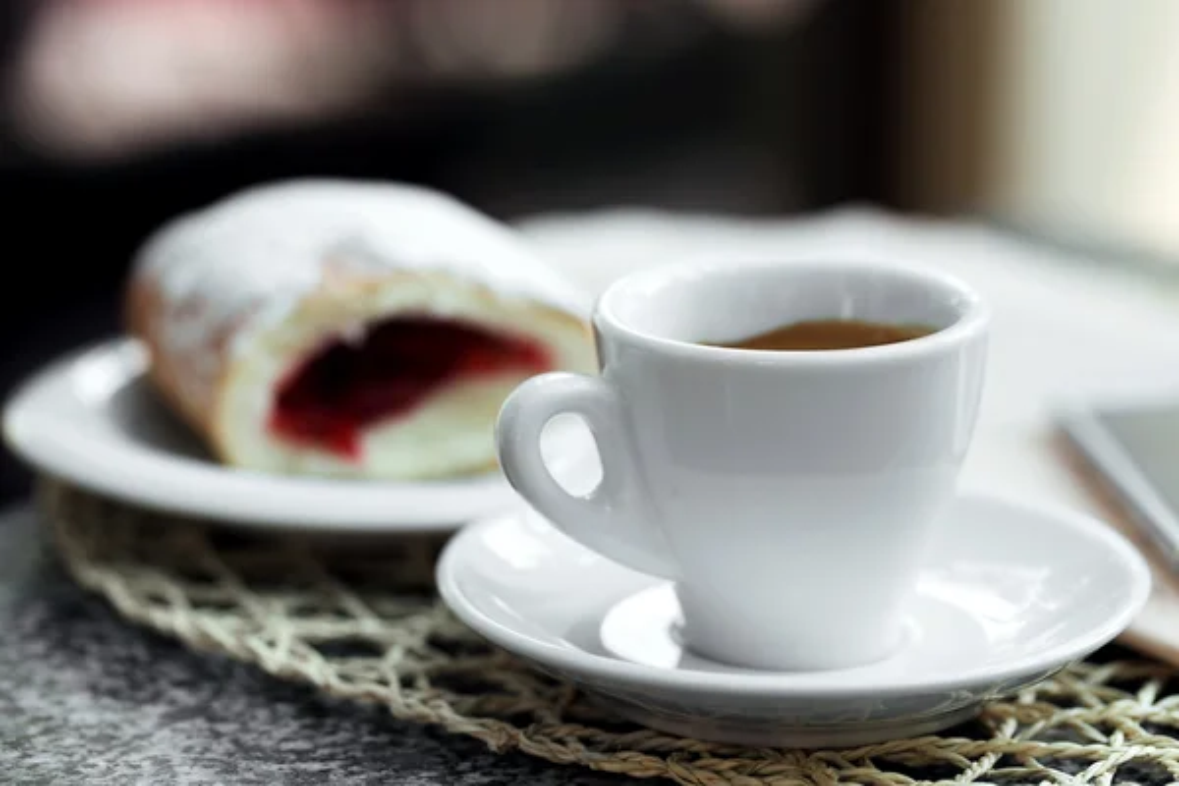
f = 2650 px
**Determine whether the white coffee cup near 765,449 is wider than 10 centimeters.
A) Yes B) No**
B

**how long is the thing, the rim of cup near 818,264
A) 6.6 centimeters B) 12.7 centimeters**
A

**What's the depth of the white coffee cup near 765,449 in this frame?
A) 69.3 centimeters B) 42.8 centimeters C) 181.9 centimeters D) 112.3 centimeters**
B

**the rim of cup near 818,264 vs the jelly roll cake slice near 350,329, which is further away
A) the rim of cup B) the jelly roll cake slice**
B

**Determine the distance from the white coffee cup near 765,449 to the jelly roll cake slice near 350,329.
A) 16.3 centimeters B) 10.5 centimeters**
A

